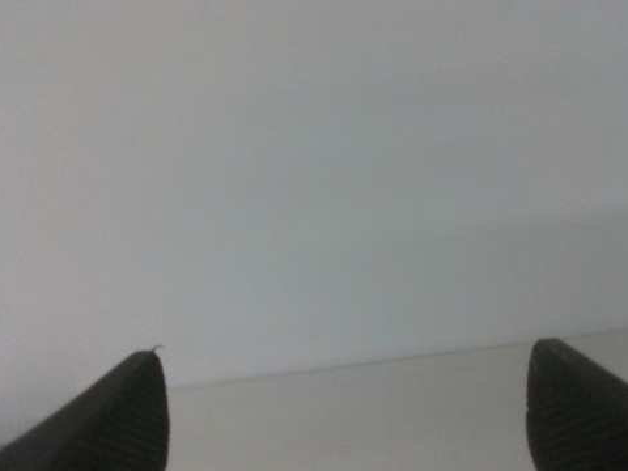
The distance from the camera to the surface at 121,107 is 21.3 inches.
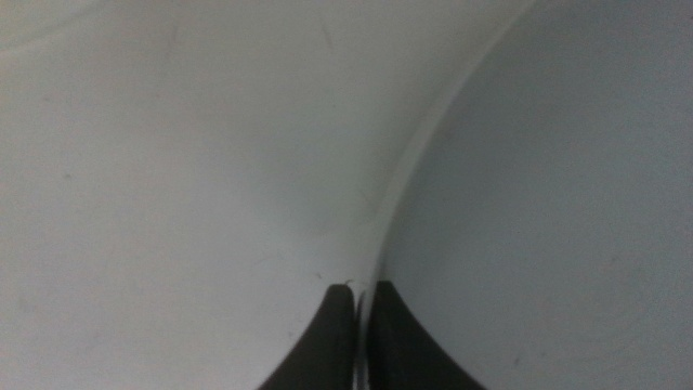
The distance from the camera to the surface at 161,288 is 5.5 inches.
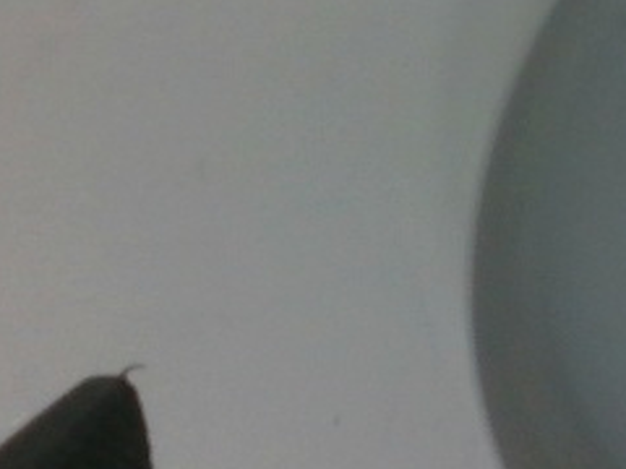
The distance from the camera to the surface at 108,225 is 8.4 inches.
